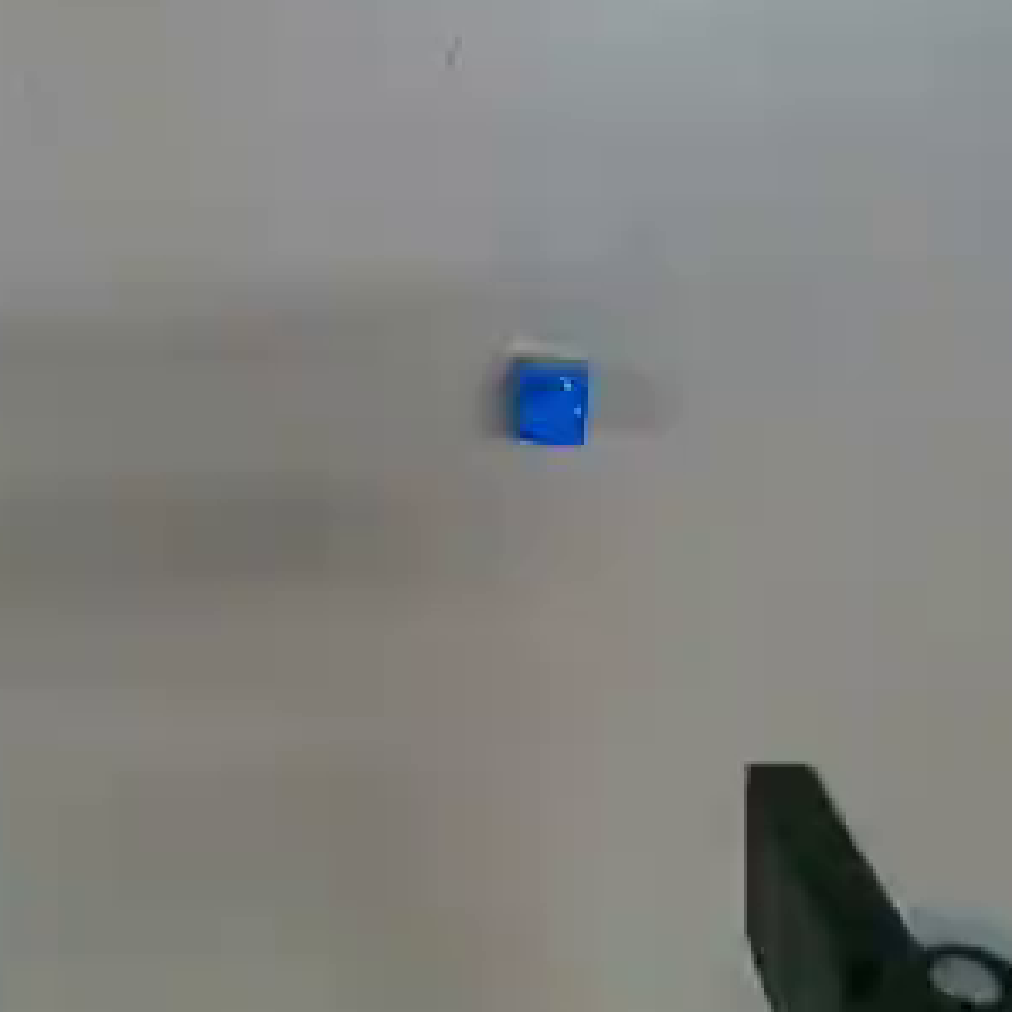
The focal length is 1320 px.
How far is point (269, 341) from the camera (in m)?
0.613
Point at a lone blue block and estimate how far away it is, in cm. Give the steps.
Location: (545, 402)
Edge pixels: (548, 361), (548, 446)
Apparent span = 446 - 361 = 85 px
Real span ≈ 3.7 cm
Distance from the camera = focal length × real span / apparent span = 1320 × 3.7 / 85 = 57.5 cm
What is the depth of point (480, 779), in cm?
64.1
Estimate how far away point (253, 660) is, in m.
0.636
